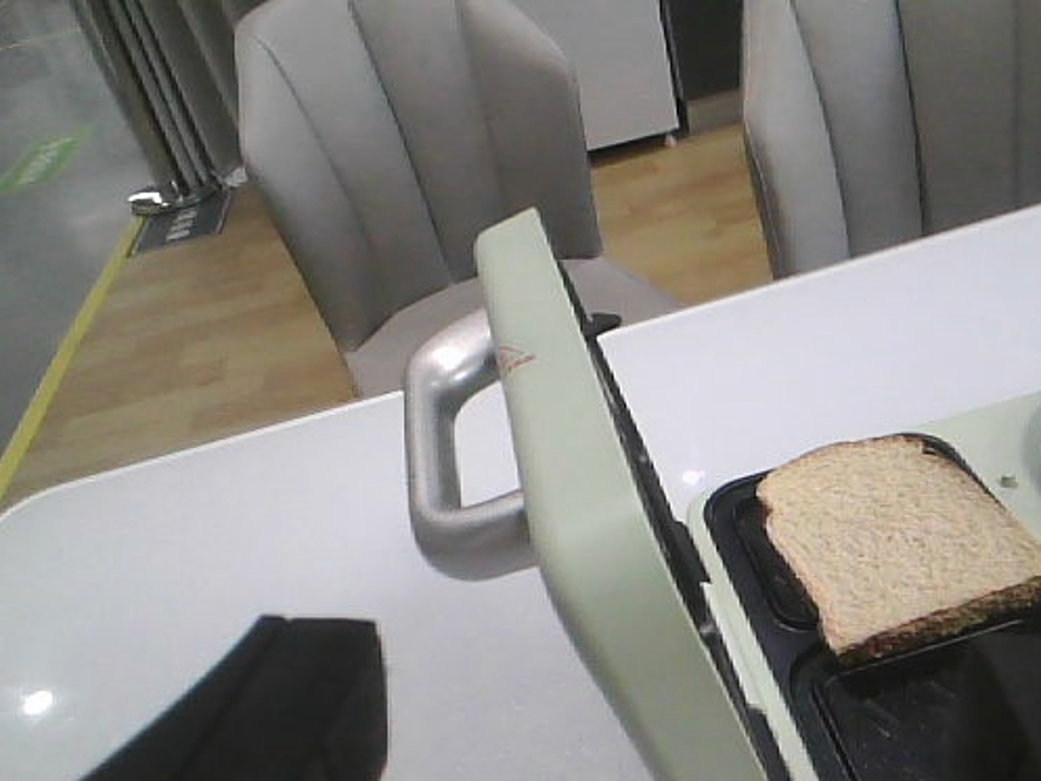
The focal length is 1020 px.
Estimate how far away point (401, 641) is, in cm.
58.4
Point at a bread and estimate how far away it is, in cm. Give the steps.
Position in the image: (901, 549)
Edges: (795, 573), (996, 501)
Size in pixels = √((996 − 795)² + (573 − 501)²) = 214 px
Actual size ≈ 10.1 cm
Depth = focal length × actual size ÷ size in pixels = 1020 × 10.1 ÷ 214 = 48.1 cm
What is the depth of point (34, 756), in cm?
56.1
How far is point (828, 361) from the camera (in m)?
0.735
